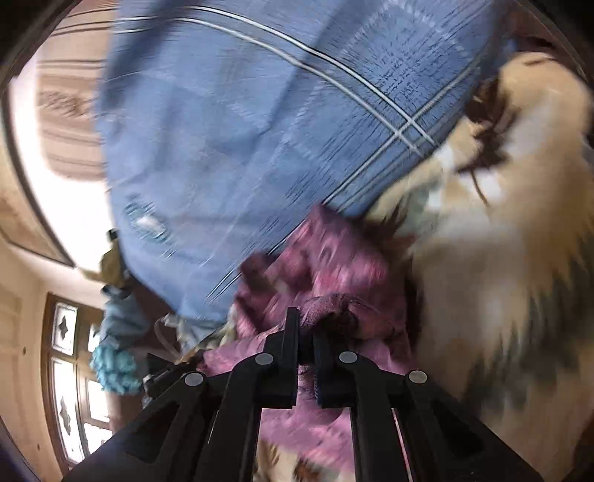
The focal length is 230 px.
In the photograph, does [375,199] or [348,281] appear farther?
[375,199]

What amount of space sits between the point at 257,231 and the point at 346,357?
0.257m

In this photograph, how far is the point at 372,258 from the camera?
173mm

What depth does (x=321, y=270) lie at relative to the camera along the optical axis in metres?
0.202

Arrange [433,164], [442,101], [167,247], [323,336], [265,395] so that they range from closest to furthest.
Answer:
[265,395] < [323,336] < [442,101] < [433,164] < [167,247]

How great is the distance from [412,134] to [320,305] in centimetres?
14.8

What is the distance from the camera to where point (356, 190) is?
21.2 centimetres

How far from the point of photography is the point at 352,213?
9.26 inches

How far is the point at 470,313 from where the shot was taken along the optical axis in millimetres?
124

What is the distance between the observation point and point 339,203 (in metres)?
0.232

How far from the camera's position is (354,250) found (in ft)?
0.600

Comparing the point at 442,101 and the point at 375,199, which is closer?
the point at 442,101

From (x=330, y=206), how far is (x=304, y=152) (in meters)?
0.066

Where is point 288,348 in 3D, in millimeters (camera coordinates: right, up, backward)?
(-5, -38, -85)

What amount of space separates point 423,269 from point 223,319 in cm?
60.8

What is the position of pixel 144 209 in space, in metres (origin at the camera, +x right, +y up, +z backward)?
(-0.295, 0.084, -0.351)

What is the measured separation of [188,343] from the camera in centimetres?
70.3
